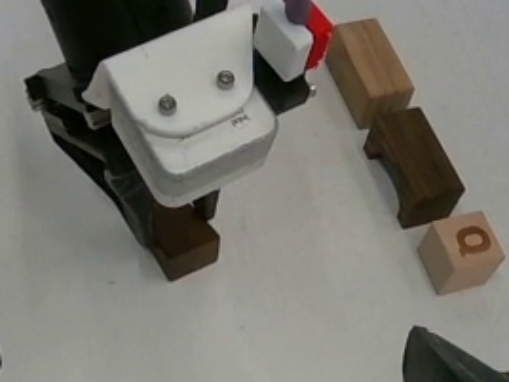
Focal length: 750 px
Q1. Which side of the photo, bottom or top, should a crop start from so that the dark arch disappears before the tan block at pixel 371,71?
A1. bottom

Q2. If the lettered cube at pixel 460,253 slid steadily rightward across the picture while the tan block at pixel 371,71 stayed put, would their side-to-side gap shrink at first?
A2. no

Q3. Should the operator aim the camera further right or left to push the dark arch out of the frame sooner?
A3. left

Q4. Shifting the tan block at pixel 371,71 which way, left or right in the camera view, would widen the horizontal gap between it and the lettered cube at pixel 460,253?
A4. left

